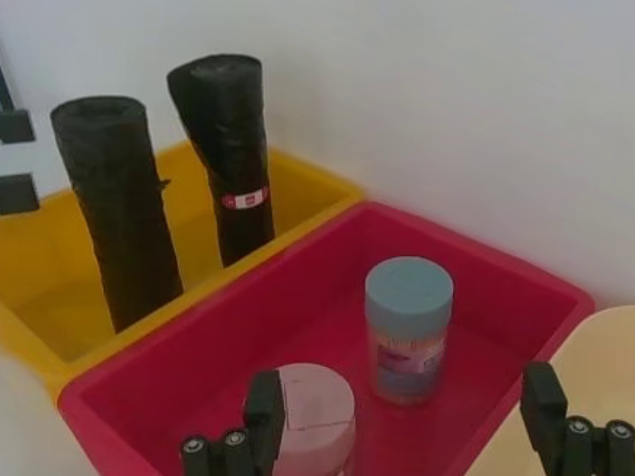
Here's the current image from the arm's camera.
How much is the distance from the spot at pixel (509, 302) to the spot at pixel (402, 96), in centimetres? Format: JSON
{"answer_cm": 15.0}
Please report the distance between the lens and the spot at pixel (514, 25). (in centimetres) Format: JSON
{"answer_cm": 30.1}
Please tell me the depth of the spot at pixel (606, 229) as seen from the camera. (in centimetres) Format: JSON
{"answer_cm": 31.4}
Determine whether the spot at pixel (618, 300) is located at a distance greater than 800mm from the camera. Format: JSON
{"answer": false}
